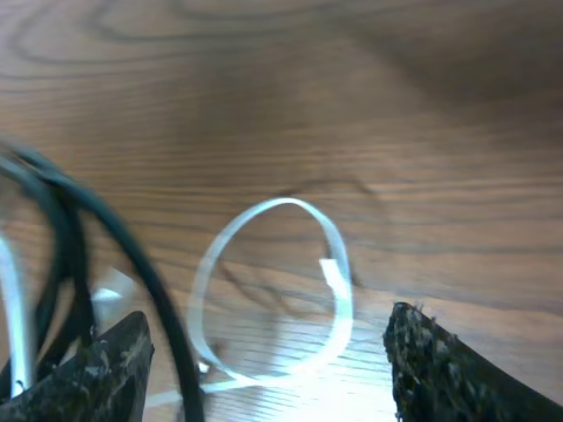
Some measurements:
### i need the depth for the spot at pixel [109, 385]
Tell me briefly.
From the viewpoint of this photo, the spot at pixel [109, 385] is 67 millimeters away.

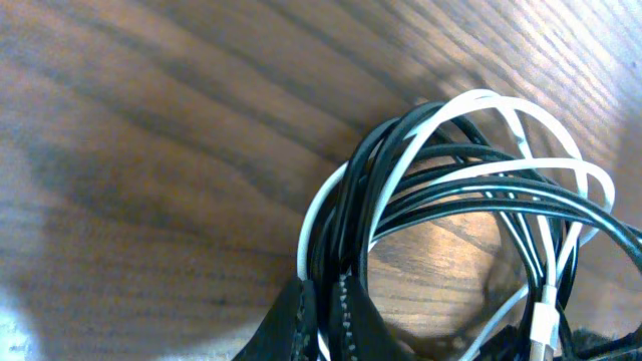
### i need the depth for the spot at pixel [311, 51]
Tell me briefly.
From the viewpoint of this photo, the spot at pixel [311, 51] is 91 millimeters away.

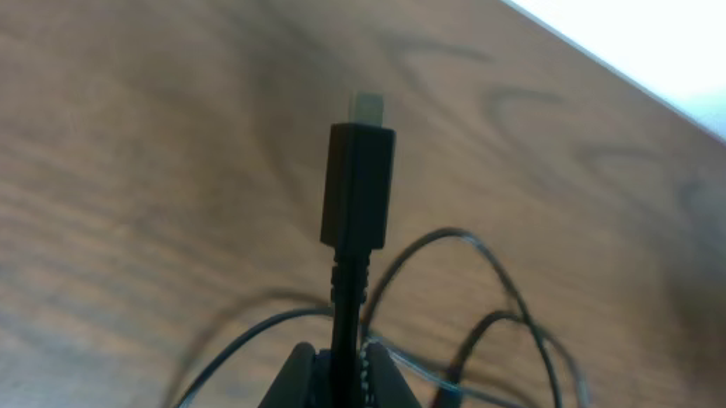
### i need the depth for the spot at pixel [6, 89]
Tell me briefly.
From the viewpoint of this photo, the spot at pixel [6, 89] is 218 millimeters away.

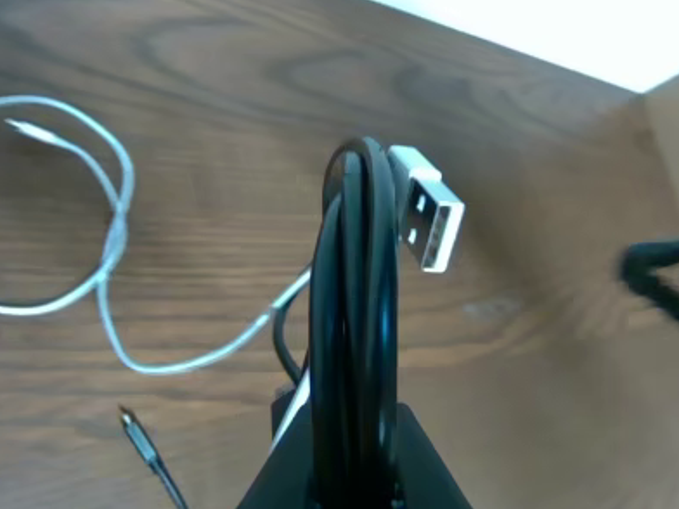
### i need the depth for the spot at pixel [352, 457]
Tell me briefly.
From the viewpoint of this photo, the spot at pixel [352, 457] is 70 millimeters away.

